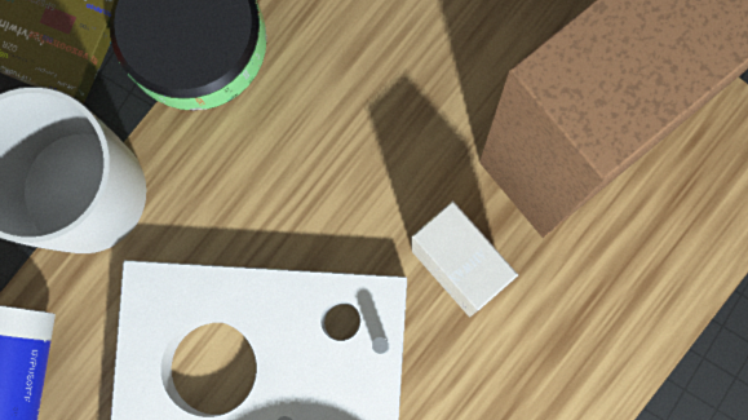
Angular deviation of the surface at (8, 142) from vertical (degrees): 3 deg
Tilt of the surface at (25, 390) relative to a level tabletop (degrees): 61 deg
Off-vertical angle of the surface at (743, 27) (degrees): 90 deg
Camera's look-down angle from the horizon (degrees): 81 deg
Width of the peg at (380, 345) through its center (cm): 1 cm
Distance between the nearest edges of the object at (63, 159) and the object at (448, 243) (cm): 16 cm
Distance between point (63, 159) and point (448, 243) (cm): 24 cm
